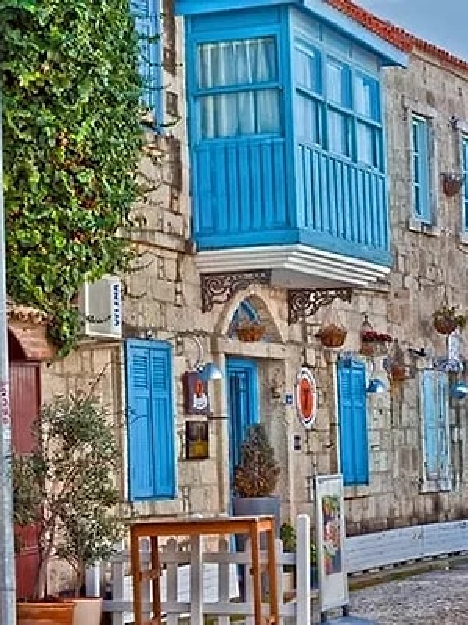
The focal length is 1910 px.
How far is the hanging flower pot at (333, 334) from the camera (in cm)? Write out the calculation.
Edge pixels: (315, 335), (347, 335)
True span ≈ 34.2 cm
Apparent span = 347 − 315 = 32 px
Depth = focal length × true span / apparent span = 1910 × 34.2 / 32 = 2041.3 cm
